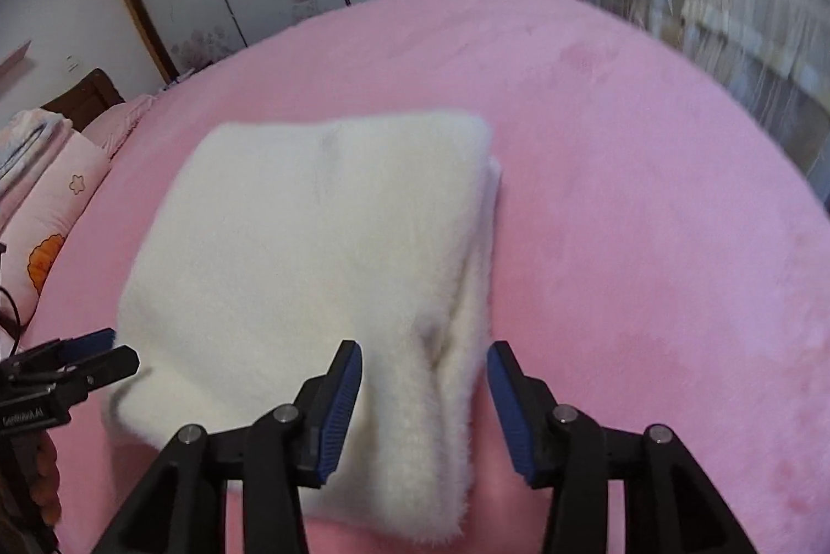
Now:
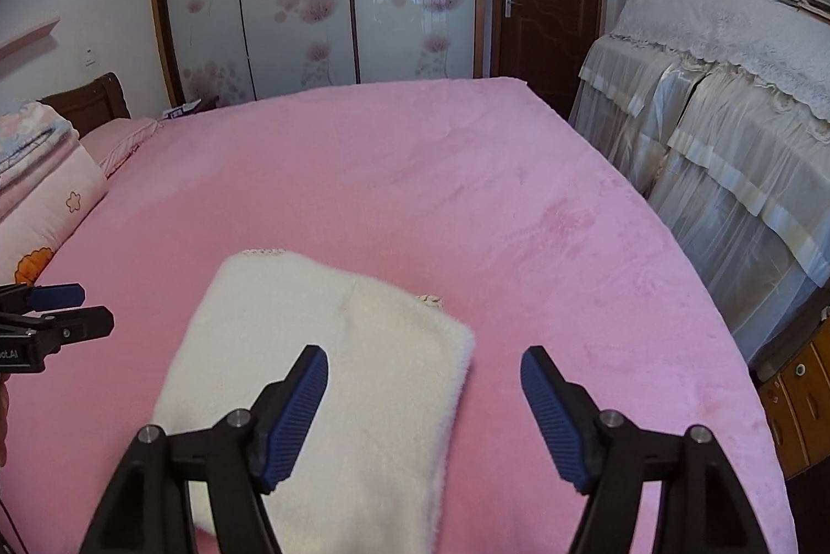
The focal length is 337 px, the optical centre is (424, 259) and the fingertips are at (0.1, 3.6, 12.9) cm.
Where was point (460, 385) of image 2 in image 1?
[492, 201]
